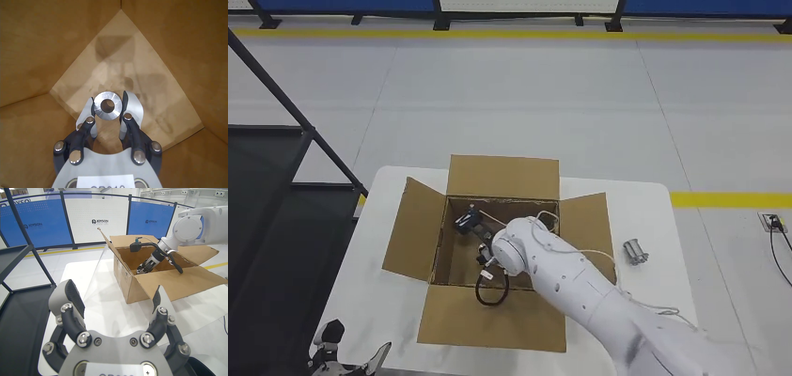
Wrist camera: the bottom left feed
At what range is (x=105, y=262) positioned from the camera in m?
0.641

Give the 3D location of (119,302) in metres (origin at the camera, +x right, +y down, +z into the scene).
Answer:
(0.016, 0.090, 0.378)

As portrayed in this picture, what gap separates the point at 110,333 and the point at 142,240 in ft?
1.620

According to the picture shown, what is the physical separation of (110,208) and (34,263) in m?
2.133

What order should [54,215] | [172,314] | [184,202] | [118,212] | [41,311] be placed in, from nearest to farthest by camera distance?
1. [172,314]
2. [41,311]
3. [54,215]
4. [118,212]
5. [184,202]

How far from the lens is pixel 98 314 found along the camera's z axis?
13.21 inches

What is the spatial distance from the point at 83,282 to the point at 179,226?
0.465 metres

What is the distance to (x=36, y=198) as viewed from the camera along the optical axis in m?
1.472

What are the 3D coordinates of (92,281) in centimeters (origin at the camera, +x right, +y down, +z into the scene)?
(-12.9, -0.4, 47.7)

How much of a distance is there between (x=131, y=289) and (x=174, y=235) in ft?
0.718

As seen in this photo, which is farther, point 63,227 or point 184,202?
point 184,202

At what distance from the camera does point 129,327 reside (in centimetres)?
30.2

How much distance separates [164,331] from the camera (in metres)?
0.068

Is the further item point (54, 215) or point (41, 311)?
point (54, 215)

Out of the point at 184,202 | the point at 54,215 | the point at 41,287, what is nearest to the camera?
the point at 41,287

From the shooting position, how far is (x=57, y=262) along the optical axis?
5.875 ft

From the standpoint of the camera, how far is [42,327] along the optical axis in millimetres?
475

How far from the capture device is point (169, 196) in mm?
2538

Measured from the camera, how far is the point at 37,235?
1883 millimetres

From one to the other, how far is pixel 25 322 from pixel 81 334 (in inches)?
28.16

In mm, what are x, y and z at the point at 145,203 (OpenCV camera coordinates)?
(762, -2011, 2071)

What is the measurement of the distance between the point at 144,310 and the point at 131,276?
175mm

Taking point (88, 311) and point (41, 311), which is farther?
point (41, 311)
